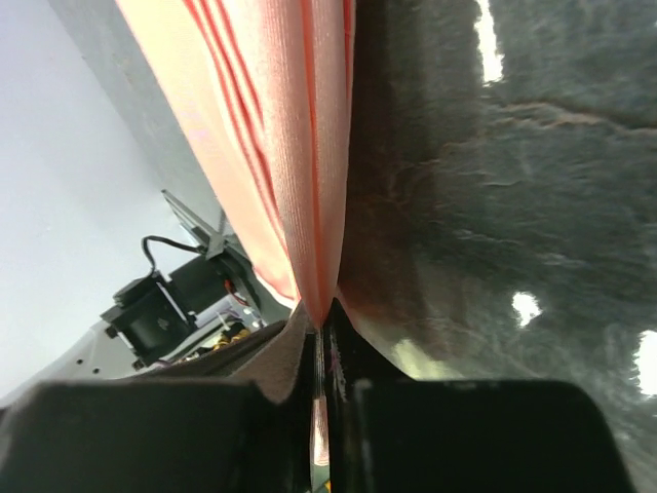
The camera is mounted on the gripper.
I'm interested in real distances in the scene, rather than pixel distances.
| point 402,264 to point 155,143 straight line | 15.9 inches |
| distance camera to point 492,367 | 4.7 inches |
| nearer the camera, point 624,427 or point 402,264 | point 624,427 |
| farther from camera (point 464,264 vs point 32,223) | point 32,223 |
